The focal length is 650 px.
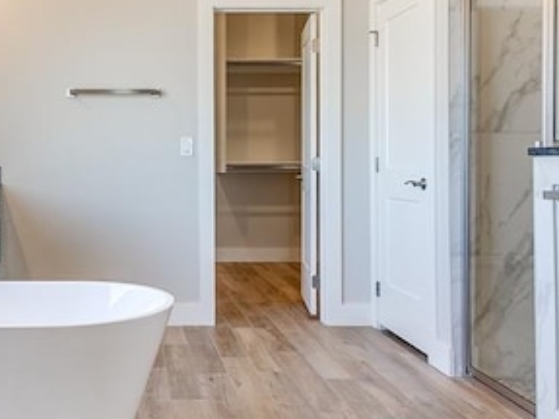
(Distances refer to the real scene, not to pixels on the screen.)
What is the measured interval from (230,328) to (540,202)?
1.97 meters

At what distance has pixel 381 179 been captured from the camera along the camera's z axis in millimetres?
3900

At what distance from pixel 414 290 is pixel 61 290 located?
1905 millimetres

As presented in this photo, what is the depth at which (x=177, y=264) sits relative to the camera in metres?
3.87

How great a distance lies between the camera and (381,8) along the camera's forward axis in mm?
3817

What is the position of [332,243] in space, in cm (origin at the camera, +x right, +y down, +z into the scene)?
(29, 19, 404)

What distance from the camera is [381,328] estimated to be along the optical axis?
3983mm

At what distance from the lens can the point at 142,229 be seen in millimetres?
3810

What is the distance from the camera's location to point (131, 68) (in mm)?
3699

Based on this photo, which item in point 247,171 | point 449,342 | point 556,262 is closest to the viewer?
point 556,262

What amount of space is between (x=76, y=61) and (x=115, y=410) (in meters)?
2.40

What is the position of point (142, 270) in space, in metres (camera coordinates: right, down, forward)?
(-0.82, 0.36, 3.83)

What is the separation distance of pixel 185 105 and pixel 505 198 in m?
1.75

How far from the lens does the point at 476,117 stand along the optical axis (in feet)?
10.5

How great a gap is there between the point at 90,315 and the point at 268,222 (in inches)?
161

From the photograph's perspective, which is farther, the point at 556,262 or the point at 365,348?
the point at 365,348

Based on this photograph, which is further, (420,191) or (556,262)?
(420,191)

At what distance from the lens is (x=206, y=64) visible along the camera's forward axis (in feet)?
12.4

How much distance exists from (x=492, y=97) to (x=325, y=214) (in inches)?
47.8

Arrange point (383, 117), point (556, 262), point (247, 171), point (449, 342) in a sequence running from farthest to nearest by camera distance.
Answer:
point (247, 171) > point (383, 117) > point (449, 342) > point (556, 262)

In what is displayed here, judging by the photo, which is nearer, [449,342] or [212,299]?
[449,342]

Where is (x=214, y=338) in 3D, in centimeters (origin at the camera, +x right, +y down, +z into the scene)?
(-38, 71, 368)

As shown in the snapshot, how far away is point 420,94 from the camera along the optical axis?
3418 millimetres
